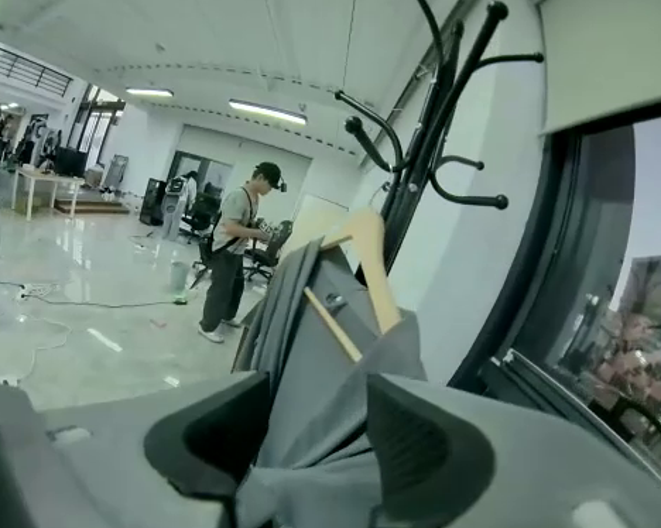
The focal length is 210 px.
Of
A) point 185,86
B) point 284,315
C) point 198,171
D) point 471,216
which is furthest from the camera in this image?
point 198,171

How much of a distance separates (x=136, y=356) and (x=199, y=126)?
4.71 m

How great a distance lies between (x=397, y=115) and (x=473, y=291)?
8.122 ft

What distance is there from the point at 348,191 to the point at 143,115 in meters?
5.28

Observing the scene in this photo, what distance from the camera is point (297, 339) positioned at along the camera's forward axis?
36.8cm

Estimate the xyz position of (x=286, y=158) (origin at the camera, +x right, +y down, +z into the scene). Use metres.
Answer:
(-0.873, -2.117, 3.963)

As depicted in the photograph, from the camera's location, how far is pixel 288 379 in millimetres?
351

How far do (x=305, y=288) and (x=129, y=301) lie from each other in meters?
2.18

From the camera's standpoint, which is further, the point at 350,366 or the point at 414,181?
the point at 414,181

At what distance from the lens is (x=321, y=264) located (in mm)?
344

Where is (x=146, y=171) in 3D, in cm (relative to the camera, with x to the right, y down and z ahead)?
(-421.5, -216.8, 369.9)

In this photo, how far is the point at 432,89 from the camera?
0.889ft

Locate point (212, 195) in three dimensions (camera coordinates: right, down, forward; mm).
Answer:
(-2486, -1468, 4026)

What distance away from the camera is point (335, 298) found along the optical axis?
279 millimetres

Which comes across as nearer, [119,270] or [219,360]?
[219,360]

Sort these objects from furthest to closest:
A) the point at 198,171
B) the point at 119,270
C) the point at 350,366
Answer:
the point at 198,171
the point at 119,270
the point at 350,366

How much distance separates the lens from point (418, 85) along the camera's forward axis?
1.59 meters

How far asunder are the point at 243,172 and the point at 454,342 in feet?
14.93

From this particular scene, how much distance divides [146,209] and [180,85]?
8.682 feet

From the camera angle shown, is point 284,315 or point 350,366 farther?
point 284,315

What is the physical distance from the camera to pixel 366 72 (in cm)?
177.7

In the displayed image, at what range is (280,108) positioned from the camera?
297.1 cm

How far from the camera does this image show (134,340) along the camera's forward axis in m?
1.17
